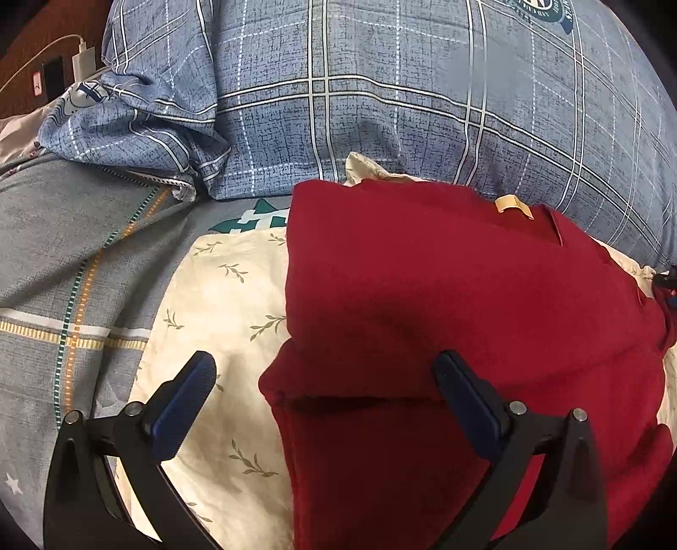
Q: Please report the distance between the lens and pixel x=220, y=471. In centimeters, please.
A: about 8.9 cm
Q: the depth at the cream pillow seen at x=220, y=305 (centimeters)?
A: about 15.2 cm
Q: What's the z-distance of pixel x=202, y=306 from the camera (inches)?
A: about 6.0 in
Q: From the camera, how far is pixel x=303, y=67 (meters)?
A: about 0.175 m
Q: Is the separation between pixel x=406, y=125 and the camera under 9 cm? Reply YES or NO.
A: NO
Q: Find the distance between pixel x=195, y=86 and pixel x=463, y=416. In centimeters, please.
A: about 30.6 cm
